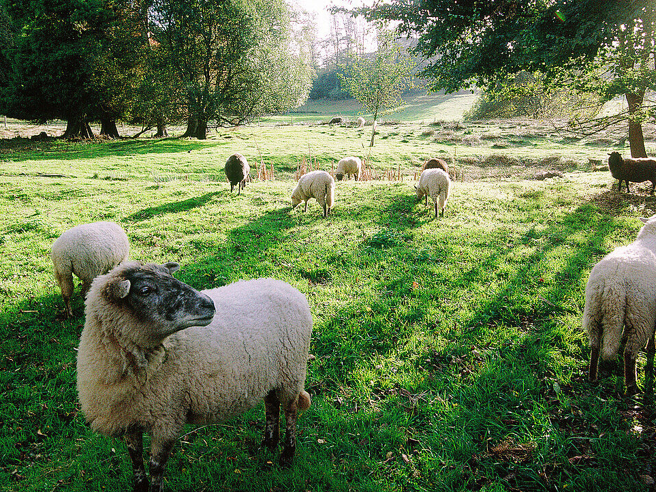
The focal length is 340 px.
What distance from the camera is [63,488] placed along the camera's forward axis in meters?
3.24

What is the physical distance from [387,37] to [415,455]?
641 inches

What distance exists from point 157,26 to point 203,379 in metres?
35.0

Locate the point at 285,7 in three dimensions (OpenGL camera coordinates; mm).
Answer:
(-3994, 22244, -31907)

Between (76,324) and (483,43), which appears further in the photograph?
(483,43)

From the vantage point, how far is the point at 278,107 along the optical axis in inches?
1281

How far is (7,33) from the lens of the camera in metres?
36.3

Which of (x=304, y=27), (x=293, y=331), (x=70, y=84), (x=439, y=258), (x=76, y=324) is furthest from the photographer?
(x=304, y=27)

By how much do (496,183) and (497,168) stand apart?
7.40 meters

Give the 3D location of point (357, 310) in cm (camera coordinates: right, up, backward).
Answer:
(51, -114, -607)

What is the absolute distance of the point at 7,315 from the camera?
5698 mm

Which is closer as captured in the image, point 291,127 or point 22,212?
point 22,212

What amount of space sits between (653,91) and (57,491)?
1611 cm

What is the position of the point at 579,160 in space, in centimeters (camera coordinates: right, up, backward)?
(1709, 583, -2401)

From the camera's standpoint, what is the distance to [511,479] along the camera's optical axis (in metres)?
3.36

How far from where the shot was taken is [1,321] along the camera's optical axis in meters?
5.55

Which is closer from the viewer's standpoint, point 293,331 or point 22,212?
point 293,331

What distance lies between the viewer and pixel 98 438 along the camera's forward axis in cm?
380

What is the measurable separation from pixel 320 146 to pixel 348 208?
697 inches

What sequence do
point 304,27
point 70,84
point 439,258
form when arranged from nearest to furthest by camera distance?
1. point 439,258
2. point 70,84
3. point 304,27

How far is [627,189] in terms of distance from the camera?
1427cm

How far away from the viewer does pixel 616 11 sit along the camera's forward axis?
380 inches

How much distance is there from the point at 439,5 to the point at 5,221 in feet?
53.3
